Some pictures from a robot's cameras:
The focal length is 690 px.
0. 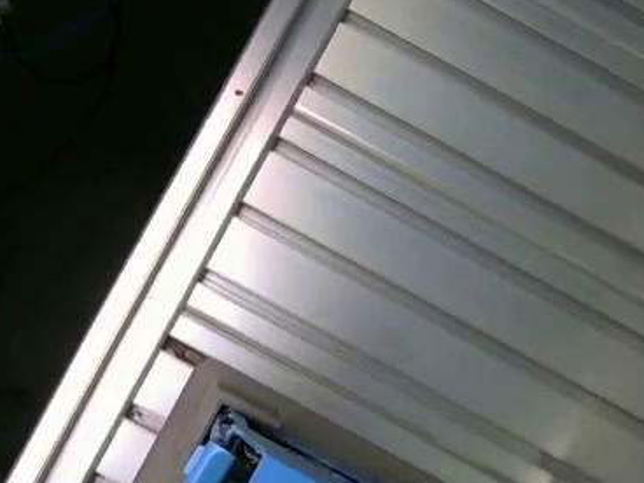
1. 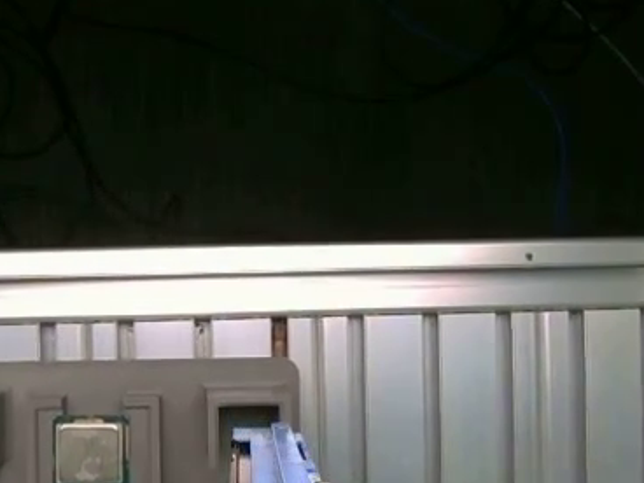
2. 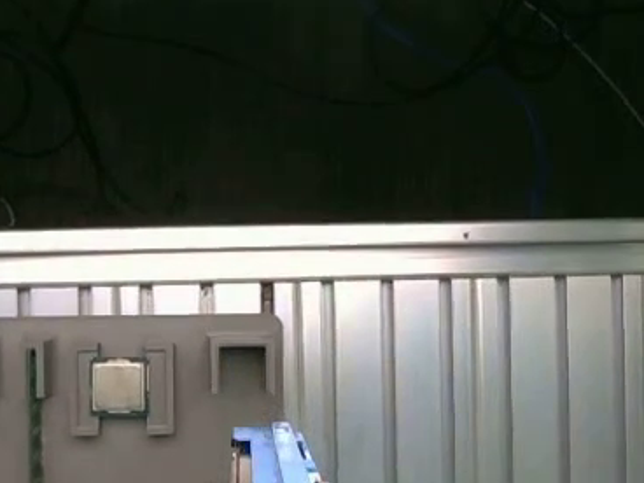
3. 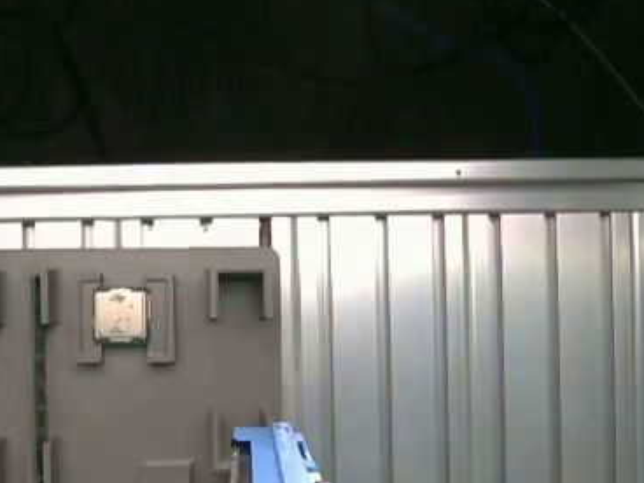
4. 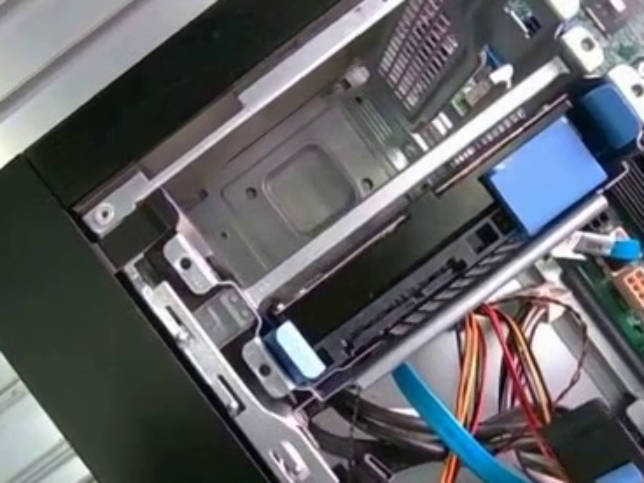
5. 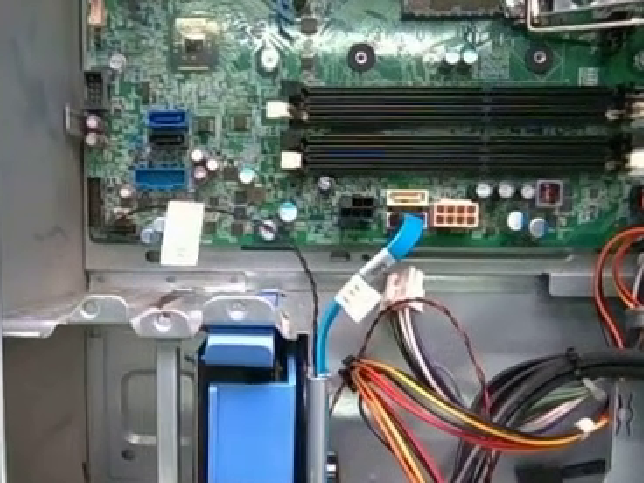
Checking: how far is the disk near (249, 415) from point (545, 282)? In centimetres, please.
20.0

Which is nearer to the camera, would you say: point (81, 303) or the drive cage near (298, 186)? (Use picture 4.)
point (81, 303)

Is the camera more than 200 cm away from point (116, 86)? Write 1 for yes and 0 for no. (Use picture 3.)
0

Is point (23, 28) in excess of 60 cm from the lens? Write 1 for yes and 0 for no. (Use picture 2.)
1

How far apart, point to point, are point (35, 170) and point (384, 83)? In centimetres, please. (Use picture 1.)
62.0

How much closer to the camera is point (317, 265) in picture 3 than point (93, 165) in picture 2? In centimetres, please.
78.6

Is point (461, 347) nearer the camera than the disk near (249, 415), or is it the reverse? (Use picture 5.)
disk near (249, 415)

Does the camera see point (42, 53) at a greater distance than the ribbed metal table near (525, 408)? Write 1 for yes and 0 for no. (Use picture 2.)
1

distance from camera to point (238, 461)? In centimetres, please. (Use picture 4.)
17.1

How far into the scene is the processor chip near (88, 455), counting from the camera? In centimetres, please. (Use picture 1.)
31.7

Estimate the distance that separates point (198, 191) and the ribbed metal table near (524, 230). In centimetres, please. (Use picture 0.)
17.4

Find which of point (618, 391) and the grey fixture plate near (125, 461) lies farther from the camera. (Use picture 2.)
point (618, 391)

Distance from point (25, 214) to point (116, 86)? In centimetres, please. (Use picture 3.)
90.8

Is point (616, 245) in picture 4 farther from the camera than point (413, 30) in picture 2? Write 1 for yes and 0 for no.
0

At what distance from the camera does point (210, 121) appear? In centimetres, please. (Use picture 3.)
131.1

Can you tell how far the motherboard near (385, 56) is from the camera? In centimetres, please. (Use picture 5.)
31.3

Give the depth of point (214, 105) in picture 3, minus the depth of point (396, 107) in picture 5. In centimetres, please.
100.7

